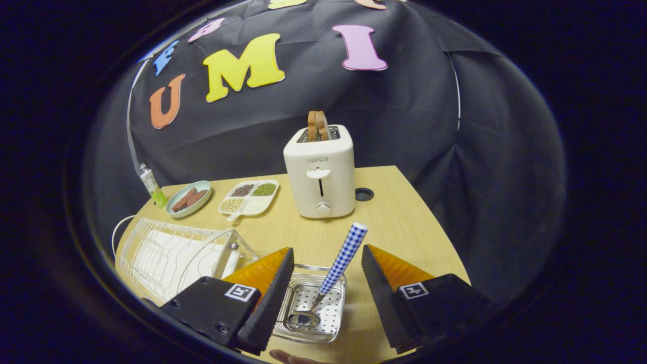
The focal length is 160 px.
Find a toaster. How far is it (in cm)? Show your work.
Location: (320, 161)
Edge pixels: (288, 175), (353, 168)
Size in the image = √((353 - 288)² + (175 - 168)²) = 65 px
Actual size ≈ 10.8 cm
Depth = focal length · actual size / size in the image = 160 · 10.8 / 65 = 26.6 cm
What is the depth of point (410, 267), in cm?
9.4
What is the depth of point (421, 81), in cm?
39.7
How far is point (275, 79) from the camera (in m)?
0.413
